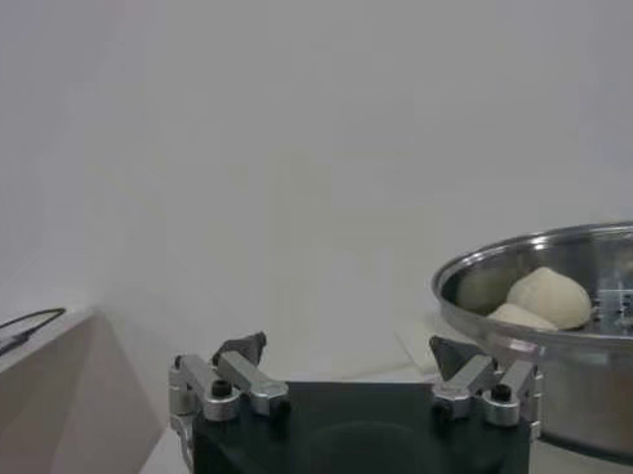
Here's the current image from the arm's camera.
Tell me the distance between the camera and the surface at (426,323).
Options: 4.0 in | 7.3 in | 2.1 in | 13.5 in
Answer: 13.5 in
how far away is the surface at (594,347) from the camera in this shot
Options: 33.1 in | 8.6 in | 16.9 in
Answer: 8.6 in
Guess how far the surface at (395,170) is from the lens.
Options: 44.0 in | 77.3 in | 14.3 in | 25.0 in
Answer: 25.0 in
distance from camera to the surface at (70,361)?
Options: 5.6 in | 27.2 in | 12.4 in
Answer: 27.2 in
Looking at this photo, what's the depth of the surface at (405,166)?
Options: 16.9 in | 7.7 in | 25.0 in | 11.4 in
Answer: 25.0 in
